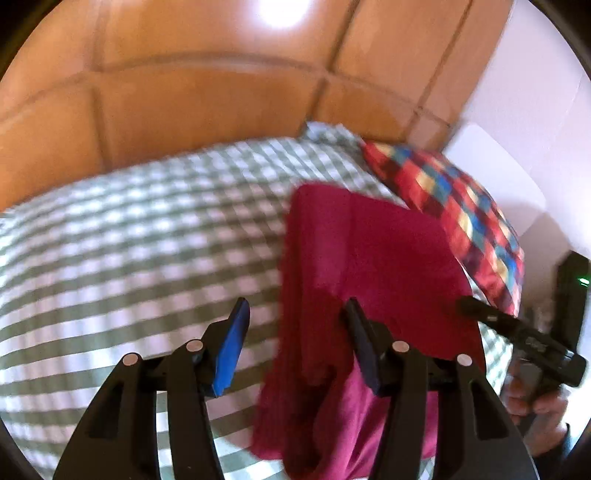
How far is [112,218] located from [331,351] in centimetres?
24.7

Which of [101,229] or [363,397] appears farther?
[101,229]

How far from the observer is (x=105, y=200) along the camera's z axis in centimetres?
19.5

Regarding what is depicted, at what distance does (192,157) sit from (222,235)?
0.154m

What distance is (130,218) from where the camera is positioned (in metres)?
0.195

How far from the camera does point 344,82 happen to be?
36.9cm

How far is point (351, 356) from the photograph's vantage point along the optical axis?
10.9cm

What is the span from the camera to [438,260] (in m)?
0.201

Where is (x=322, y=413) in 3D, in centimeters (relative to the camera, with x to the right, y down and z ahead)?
(1.4, 8.9, 9.5)

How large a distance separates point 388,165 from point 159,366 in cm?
43.4

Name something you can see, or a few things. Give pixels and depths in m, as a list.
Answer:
- dark red garment [373, 259]: 0.177 m
- green-and-white checked bedcover [129, 239]: 0.181 m

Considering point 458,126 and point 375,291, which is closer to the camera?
point 375,291

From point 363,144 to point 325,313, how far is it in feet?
1.268

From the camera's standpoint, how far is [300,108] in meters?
0.383

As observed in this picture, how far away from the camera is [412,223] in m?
0.222

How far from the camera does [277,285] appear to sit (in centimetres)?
20.3

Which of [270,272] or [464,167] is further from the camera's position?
[464,167]

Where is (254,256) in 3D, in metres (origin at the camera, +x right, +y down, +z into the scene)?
(-0.040, 0.010, 0.215)
